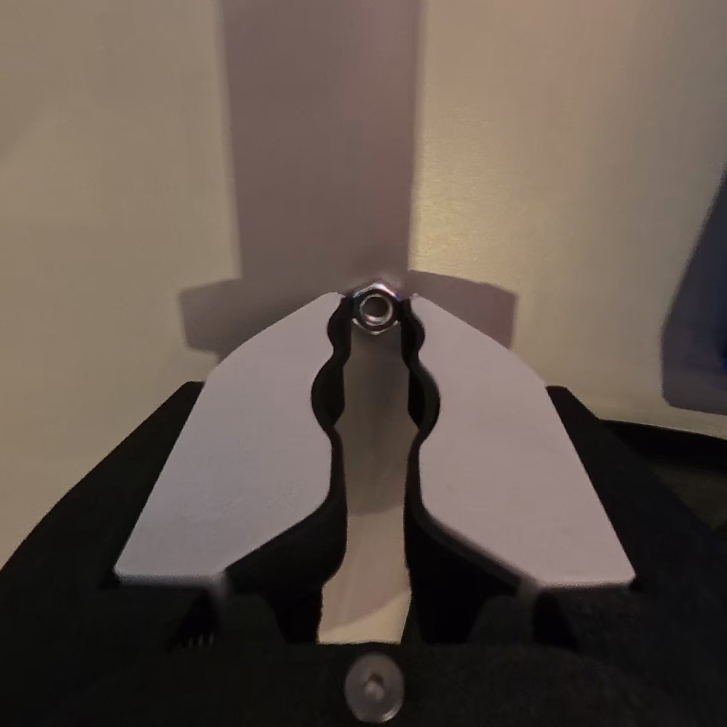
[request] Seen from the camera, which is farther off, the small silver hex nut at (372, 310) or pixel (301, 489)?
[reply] The small silver hex nut at (372, 310)
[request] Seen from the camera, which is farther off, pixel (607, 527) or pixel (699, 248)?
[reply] Pixel (699, 248)
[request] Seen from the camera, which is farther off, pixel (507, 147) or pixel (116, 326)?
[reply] Pixel (116, 326)
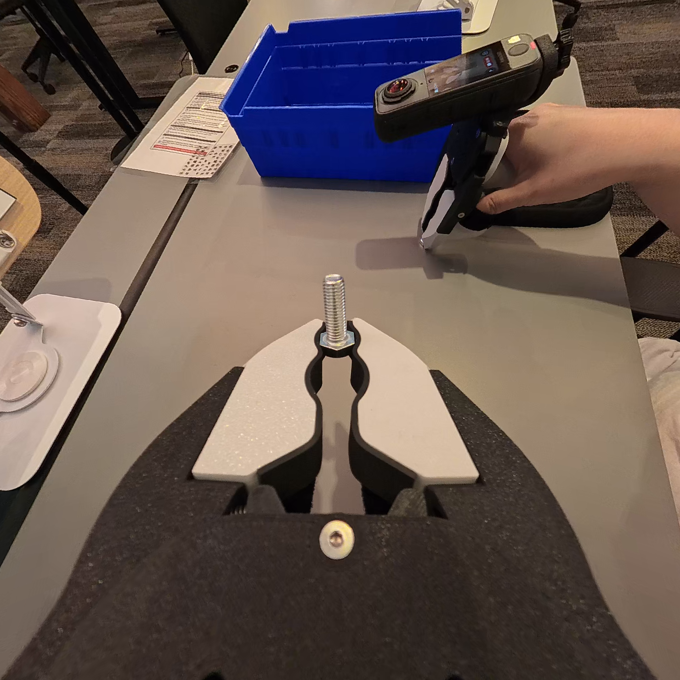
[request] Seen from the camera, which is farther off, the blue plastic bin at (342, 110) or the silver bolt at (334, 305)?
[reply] The blue plastic bin
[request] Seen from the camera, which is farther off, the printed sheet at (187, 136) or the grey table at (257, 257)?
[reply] The printed sheet
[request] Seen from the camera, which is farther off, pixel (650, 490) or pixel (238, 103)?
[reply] Pixel (238, 103)
